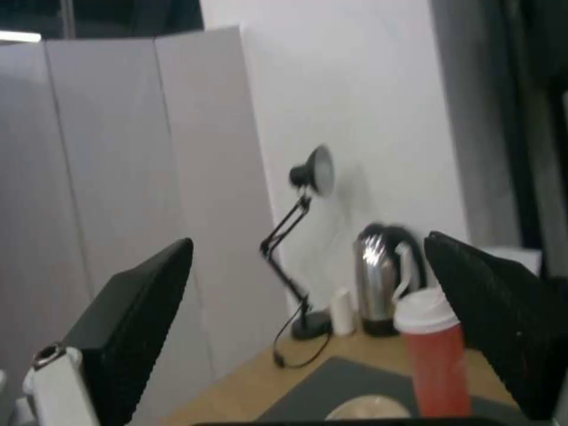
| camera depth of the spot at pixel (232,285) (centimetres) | 133.0 |
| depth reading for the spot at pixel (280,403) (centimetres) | 66.6 |
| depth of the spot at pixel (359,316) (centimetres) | 87.6 |
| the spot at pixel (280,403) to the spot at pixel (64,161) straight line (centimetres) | 107.0 |
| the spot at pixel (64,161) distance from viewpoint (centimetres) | 110.4 |
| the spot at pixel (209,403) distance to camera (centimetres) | 75.9 |
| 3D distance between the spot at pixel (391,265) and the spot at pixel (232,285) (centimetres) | 76.8 |
